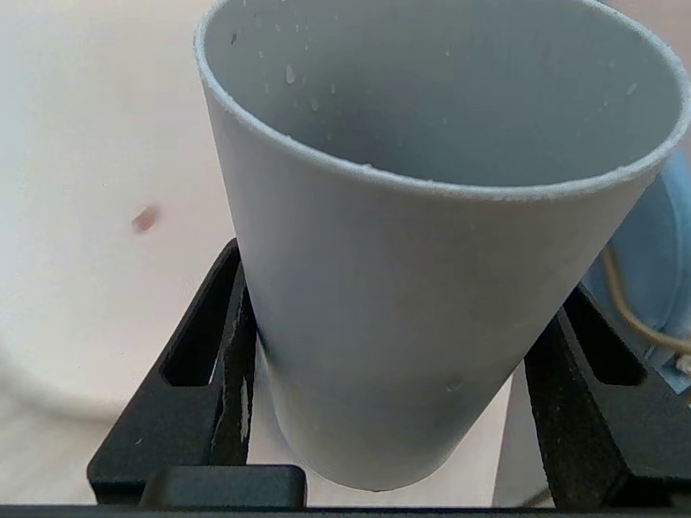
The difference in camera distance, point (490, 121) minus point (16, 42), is -0.052 meters.
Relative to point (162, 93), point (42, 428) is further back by 0.097 meters.
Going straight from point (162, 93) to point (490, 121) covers 0.131 meters.
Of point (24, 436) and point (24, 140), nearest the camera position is point (24, 140).
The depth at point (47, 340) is 0.244 meters.
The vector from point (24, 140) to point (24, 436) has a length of 0.189 meters.
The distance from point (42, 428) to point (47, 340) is 0.072 meters.
